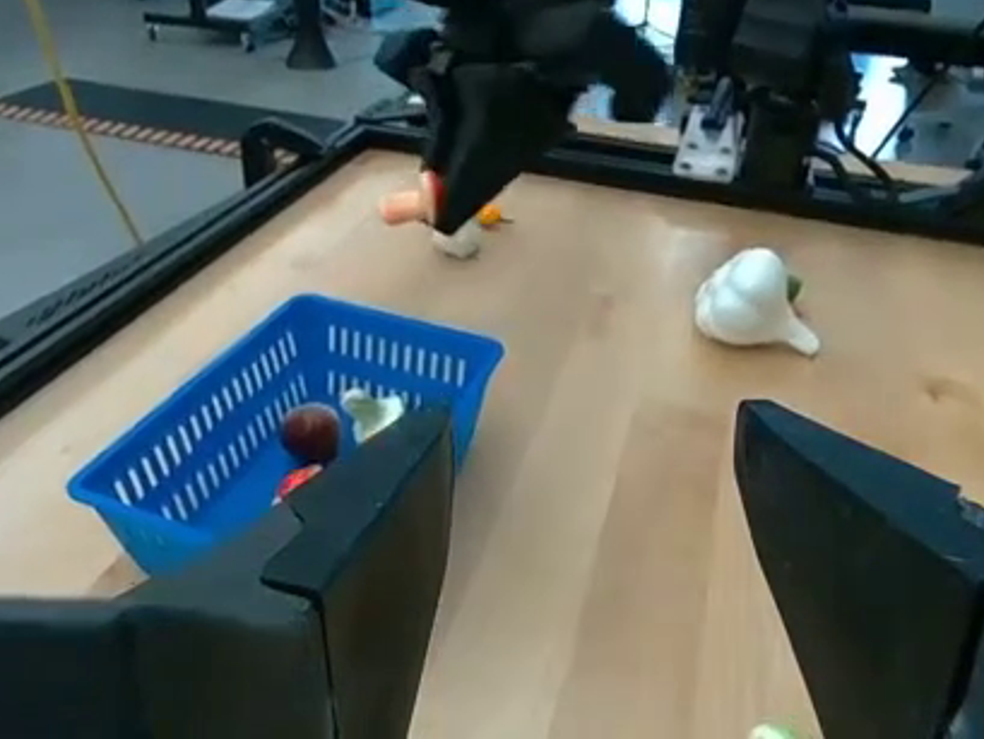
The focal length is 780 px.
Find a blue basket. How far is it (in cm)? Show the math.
Position in the image: (179, 485)
Edges: (70, 493), (488, 339)
Span in pixels = √((488 - 70)² + (493 - 339)²) = 445 px
Physical span ≈ 17.6 cm
Depth = focal length · physical span / span in pixels = 780 · 17.6 / 445 = 30.8 cm
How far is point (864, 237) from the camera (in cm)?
61.3
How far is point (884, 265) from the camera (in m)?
0.57
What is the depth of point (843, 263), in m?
0.57
